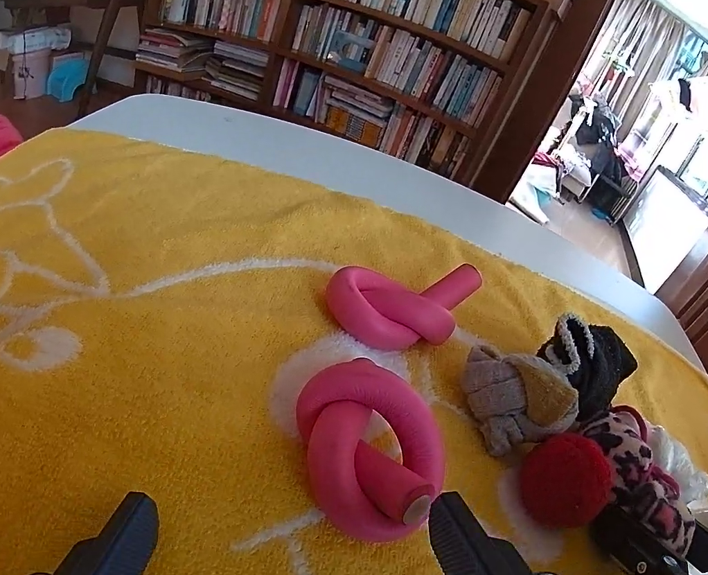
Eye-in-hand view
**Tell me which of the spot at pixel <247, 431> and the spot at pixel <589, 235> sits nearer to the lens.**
spot at pixel <247, 431>

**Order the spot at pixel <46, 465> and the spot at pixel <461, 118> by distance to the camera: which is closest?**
spot at pixel <46, 465>

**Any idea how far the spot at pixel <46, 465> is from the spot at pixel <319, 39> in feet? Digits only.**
5.3

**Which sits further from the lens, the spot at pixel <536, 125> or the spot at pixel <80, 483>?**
spot at pixel <536, 125>

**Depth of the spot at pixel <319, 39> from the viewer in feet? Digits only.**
4.6

